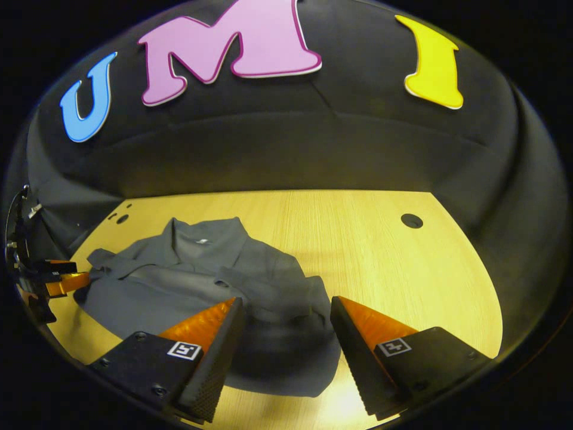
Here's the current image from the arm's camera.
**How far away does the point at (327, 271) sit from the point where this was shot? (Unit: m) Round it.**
0.28

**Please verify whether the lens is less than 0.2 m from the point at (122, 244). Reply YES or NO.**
NO

